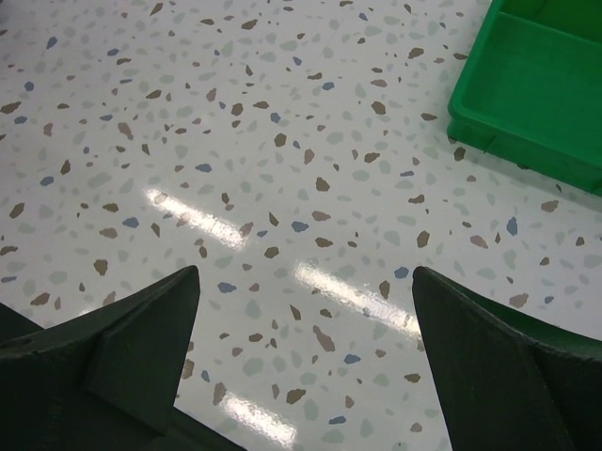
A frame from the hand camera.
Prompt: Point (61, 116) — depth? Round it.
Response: 46 cm

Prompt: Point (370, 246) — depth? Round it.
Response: 41 cm

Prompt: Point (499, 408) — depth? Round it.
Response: 8 cm

